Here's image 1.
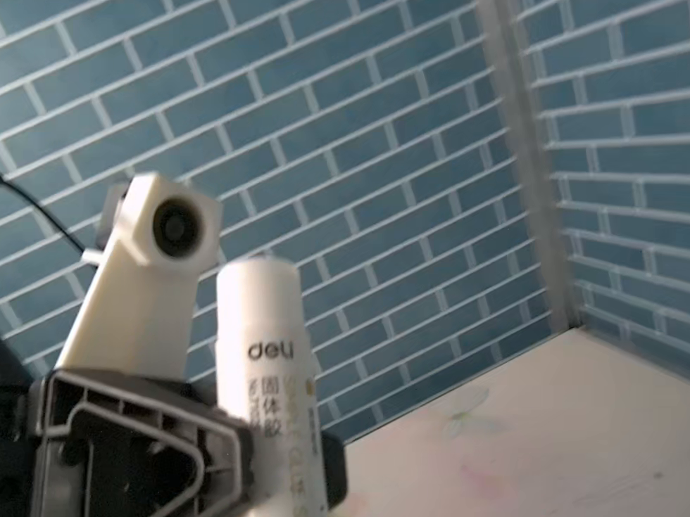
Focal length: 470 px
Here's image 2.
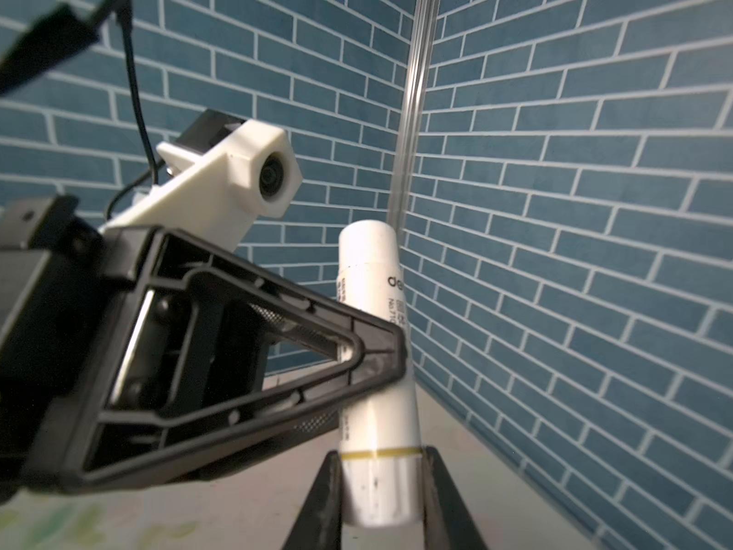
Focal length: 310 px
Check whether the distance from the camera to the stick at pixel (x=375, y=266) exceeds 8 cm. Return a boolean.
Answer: True
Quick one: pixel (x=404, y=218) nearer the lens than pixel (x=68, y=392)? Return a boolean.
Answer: False
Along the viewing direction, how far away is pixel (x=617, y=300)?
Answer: Approx. 40.6 cm.
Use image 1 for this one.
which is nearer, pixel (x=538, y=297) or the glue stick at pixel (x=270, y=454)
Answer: The glue stick at pixel (x=270, y=454).
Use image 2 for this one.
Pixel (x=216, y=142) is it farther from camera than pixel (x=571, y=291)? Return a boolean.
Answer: False
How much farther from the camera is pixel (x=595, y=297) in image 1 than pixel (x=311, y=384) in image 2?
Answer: 66.7 cm.
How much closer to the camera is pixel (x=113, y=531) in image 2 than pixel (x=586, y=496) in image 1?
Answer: 12.3 cm.
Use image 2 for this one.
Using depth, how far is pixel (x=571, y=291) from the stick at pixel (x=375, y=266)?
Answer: Approx. 46.4 cm.
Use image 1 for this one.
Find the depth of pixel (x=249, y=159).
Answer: Approx. 64.5 cm.
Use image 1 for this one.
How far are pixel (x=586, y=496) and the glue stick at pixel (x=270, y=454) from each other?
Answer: Approx. 49.5 cm.
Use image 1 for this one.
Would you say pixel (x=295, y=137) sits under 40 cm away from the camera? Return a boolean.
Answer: False
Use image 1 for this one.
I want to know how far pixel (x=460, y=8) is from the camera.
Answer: Approx. 69.4 cm.
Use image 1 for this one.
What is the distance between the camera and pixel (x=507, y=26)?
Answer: Approx. 69.1 cm.
